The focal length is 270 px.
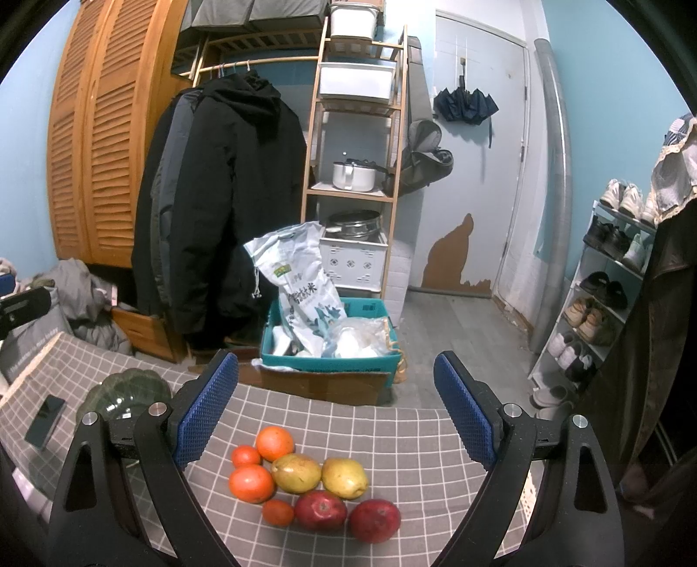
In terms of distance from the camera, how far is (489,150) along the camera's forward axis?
1.365 metres

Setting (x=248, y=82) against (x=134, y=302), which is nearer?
(x=248, y=82)

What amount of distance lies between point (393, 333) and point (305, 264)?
30.6 cm

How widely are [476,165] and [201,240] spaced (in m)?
1.597

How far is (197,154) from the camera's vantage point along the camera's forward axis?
1.903ft

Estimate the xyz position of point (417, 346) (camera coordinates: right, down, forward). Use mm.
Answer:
(401, 315, 1266)

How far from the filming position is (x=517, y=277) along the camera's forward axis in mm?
1541

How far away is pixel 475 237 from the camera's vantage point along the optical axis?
5.324 ft

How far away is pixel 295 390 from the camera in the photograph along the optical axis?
666 mm

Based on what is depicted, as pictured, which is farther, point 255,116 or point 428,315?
point 428,315

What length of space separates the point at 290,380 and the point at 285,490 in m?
0.365

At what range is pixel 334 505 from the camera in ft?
0.859

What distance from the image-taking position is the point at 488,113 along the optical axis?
43.85 inches

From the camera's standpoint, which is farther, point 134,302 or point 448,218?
point 448,218

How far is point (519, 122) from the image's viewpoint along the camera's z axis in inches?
49.16

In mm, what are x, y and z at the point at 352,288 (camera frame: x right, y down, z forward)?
(51, 22, 902)

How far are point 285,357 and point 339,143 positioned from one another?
2.832 ft
